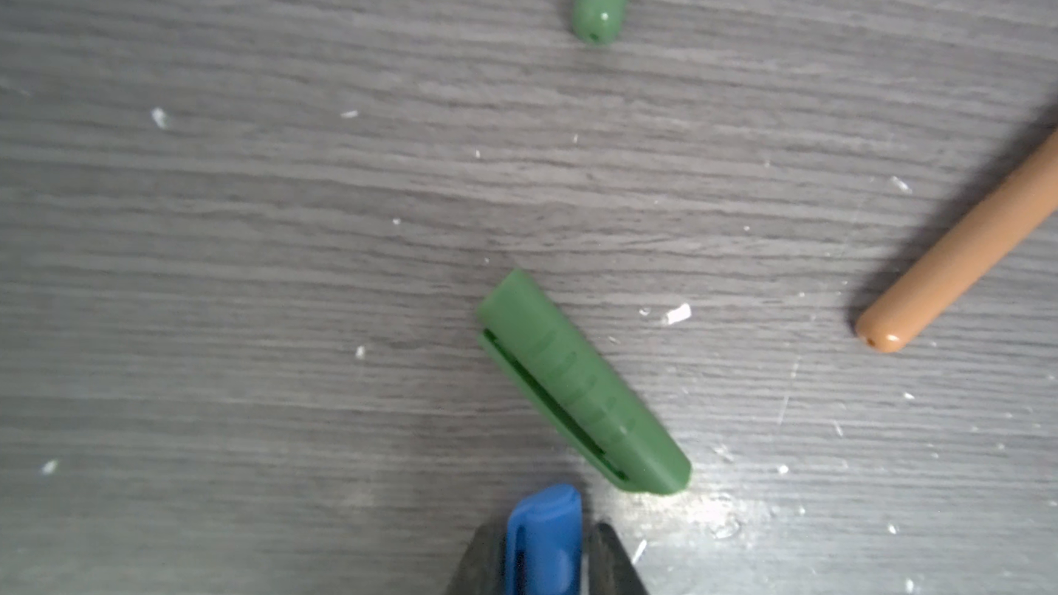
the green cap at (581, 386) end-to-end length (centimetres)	5.6
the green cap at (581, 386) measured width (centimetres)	1.7
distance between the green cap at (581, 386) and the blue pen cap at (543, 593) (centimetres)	3.8
